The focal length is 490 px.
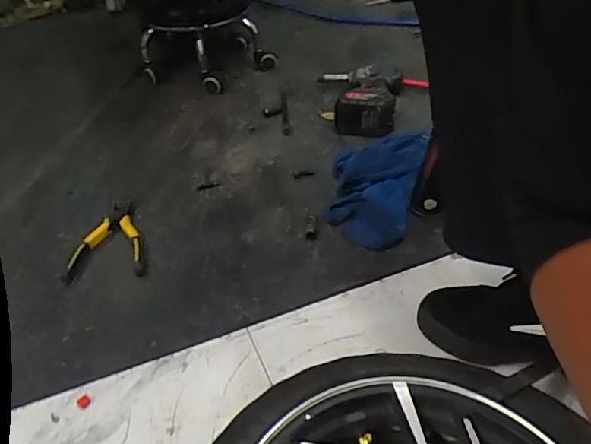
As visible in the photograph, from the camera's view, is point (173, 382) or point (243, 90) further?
point (243, 90)

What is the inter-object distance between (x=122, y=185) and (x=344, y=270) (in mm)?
449

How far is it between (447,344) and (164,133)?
70.0 cm

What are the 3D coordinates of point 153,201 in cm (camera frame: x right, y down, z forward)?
(-25.2, -3.6, 87.5)

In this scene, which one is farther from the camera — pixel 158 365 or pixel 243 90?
pixel 243 90

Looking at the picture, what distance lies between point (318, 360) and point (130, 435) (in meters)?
0.235

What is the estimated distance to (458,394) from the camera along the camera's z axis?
48.6cm

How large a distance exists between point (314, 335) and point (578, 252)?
0.437m

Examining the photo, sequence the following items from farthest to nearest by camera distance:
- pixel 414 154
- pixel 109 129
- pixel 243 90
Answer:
1. pixel 243 90
2. pixel 109 129
3. pixel 414 154

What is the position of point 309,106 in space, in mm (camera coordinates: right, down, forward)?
(32, -259, 1108)

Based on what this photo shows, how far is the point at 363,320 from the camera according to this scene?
2.180 feet

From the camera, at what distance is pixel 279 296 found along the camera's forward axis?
2.270ft

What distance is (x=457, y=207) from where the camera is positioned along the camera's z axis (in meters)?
0.791

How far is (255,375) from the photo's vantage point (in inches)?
23.84

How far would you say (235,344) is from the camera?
640mm

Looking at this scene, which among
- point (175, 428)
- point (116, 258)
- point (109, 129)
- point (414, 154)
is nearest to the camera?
point (175, 428)

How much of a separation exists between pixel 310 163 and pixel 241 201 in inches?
6.65

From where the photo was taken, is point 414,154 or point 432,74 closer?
point 432,74

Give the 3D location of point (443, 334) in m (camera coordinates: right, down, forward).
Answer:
(0.183, 0.140, 0.609)

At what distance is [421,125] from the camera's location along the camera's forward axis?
107.4cm

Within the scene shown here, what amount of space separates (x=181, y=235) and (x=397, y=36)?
37.35 inches

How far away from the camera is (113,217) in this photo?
821mm

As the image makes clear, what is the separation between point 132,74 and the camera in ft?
3.993
